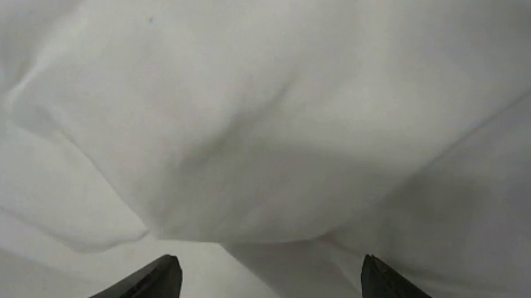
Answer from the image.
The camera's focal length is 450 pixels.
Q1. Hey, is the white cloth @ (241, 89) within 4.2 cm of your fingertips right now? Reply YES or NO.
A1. NO

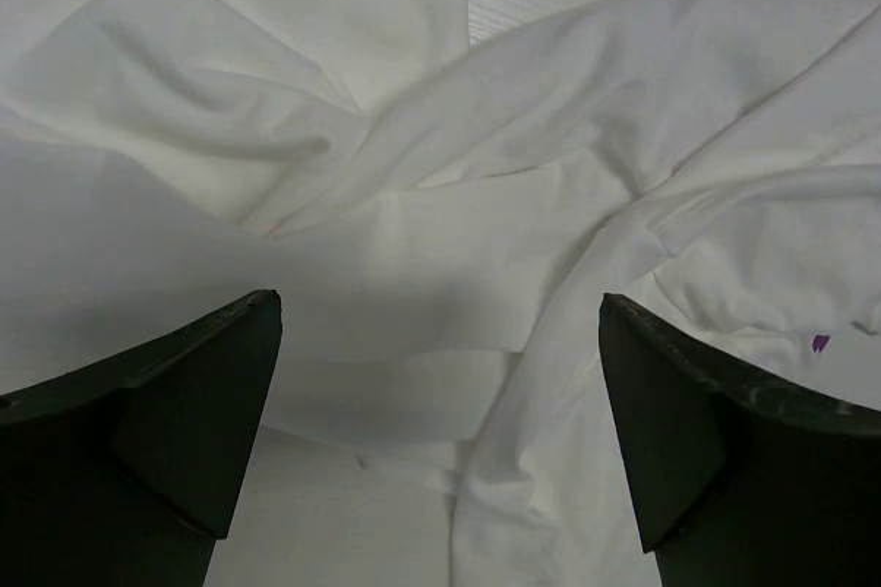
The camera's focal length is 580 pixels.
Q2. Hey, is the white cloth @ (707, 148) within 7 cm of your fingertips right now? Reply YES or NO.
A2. NO

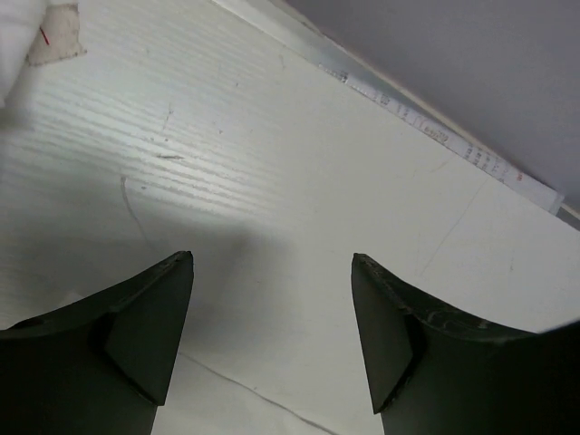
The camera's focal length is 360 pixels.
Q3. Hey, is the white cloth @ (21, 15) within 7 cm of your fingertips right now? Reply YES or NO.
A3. NO

